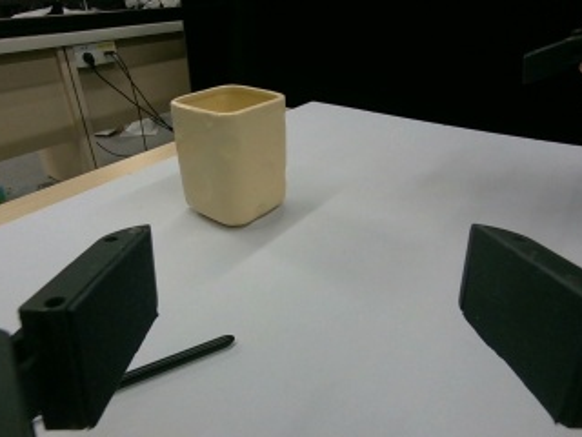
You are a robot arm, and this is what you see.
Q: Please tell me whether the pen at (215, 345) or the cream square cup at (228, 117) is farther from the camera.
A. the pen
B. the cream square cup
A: B
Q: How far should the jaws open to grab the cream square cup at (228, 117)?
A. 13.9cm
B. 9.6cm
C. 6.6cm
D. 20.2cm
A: B
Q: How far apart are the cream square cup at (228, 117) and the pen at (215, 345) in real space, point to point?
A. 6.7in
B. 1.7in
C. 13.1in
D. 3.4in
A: A
